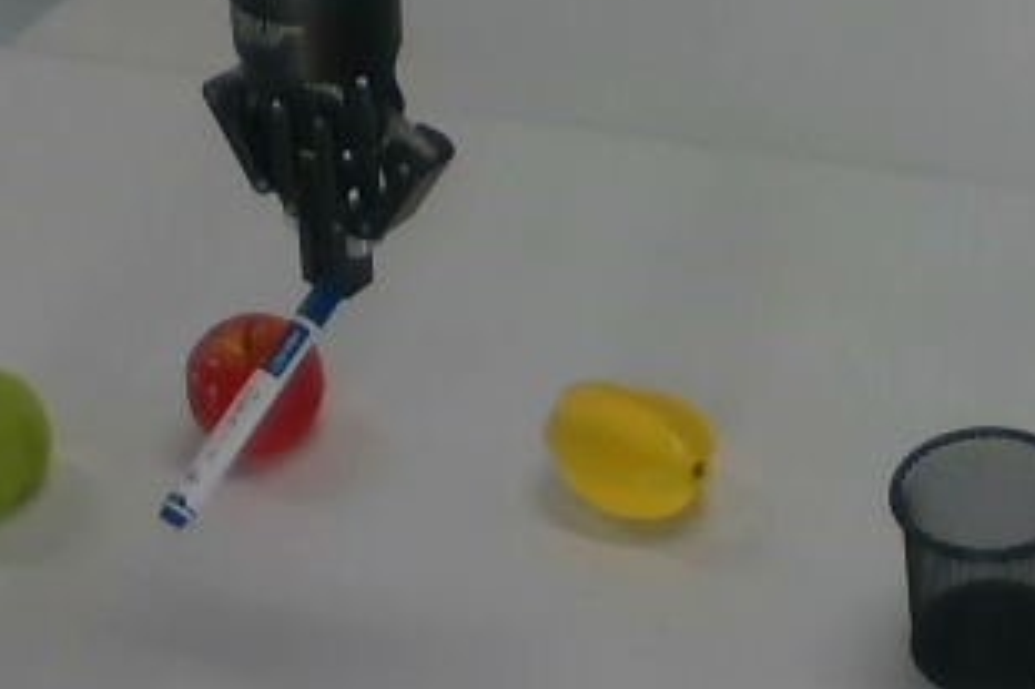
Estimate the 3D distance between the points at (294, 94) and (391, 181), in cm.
6.1
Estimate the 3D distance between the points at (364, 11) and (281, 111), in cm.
7.3
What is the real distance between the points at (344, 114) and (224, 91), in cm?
7.6
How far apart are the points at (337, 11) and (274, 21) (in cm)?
2.7
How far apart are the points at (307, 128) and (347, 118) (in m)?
0.020
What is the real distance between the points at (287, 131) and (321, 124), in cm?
2.7
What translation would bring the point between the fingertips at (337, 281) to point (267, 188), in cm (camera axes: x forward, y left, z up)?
-2.1, 3.0, 4.4
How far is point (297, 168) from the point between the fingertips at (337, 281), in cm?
6.8
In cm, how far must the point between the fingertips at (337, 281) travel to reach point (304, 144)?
8.1
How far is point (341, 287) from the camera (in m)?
0.958
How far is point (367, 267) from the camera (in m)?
0.959
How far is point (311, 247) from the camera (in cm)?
96.1
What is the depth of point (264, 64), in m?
0.874
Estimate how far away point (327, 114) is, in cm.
89.8
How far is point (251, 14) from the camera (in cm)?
86.5
